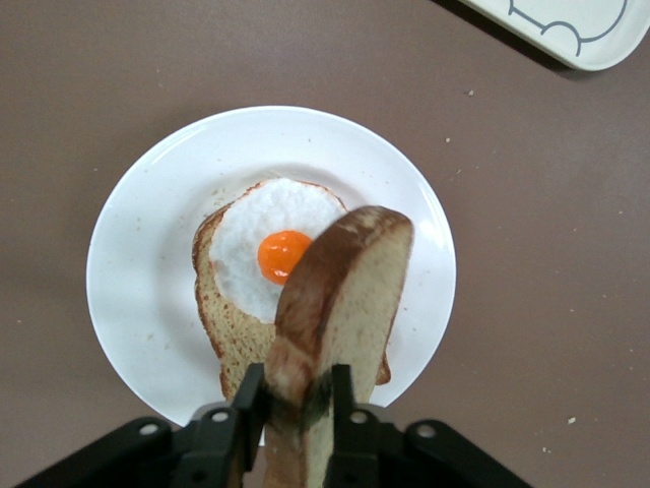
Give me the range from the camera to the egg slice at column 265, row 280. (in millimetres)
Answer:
240 mm
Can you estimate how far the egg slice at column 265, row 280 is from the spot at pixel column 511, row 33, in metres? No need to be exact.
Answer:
0.22 m
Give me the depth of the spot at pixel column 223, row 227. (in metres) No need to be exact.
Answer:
0.24 m
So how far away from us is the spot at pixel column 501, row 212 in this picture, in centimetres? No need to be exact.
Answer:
29 cm
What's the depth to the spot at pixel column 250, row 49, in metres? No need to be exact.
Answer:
0.23 m
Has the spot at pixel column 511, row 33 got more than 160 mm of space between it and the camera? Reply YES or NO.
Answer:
YES
